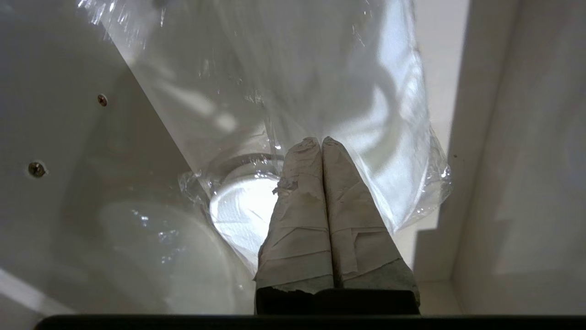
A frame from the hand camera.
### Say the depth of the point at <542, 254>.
22.2cm

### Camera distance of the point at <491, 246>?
29.4cm

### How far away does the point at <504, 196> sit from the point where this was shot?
25.7cm

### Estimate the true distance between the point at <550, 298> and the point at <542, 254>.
3.3cm

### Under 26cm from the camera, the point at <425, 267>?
no

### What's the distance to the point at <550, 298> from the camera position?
22.1cm

